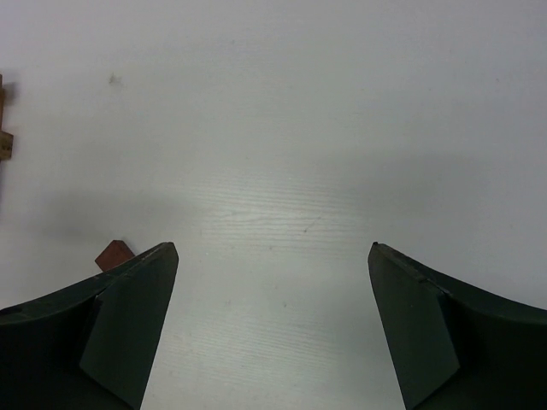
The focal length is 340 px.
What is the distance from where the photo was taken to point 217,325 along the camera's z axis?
309 millimetres

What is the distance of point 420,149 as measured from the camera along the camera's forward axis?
0.296m

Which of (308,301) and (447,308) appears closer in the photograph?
(447,308)

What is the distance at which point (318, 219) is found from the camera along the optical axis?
30.5cm

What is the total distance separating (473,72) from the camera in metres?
0.297

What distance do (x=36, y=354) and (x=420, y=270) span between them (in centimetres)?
10.1

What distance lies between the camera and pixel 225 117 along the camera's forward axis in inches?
13.37

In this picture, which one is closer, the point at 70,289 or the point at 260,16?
the point at 70,289

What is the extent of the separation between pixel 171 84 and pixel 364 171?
0.726ft

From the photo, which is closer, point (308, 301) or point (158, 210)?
point (308, 301)

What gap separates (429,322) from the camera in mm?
90

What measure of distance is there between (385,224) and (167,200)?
20.9 cm

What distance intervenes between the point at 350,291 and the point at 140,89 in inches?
11.85

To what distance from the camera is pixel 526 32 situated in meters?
0.293

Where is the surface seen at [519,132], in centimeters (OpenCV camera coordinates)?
(21.1, -6.0, 28.2)

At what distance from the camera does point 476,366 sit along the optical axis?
69mm

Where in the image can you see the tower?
[6, 148]

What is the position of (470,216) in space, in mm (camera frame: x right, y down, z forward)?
(167, 11, 279)
